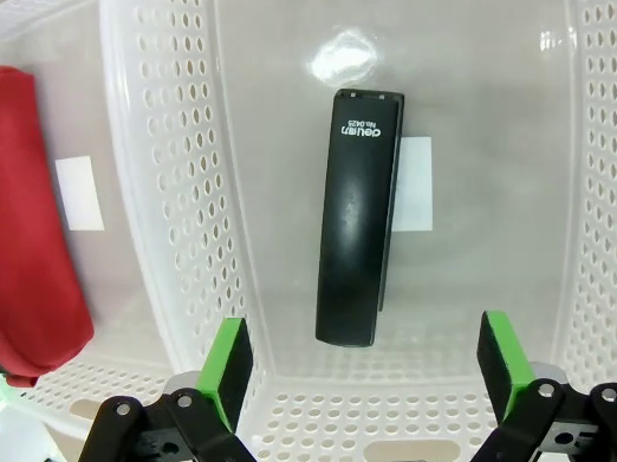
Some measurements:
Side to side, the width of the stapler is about 2.9 cm.
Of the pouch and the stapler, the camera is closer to the stapler.
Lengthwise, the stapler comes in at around 11.5 cm.
